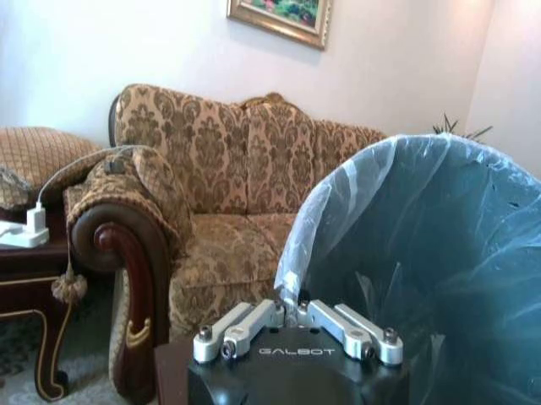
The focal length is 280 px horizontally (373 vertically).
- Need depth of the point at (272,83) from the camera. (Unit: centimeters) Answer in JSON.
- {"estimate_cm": 206}
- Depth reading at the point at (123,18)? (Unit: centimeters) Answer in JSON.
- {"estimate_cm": 158}
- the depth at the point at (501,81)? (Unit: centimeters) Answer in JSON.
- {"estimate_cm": 296}
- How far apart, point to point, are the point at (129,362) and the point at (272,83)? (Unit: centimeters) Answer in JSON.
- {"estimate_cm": 161}
